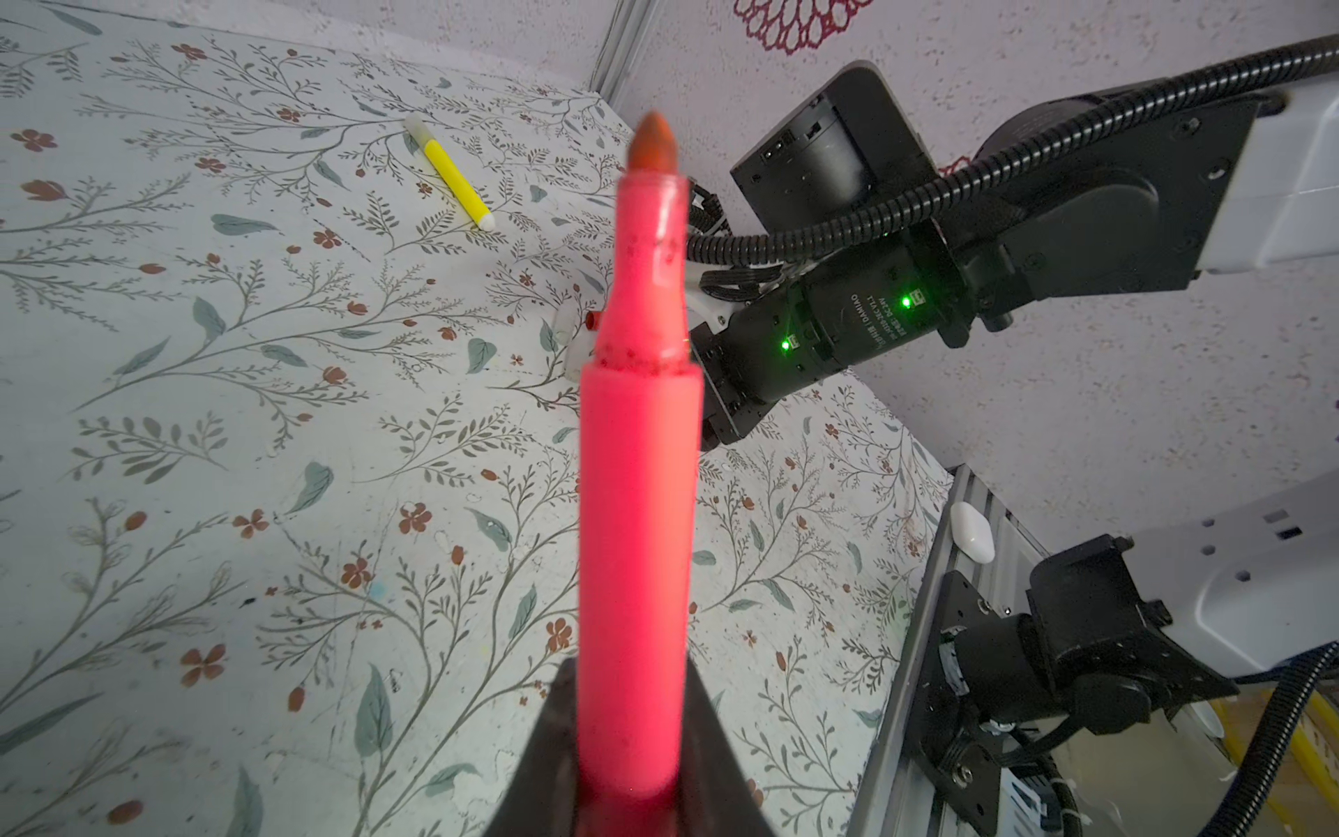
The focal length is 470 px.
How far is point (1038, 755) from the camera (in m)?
0.348
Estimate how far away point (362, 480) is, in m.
0.248
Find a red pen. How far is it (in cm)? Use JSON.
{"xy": [639, 379], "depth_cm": 5.4}
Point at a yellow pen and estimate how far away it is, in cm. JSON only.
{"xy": [462, 190], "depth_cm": 40.5}
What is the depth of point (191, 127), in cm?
31.8
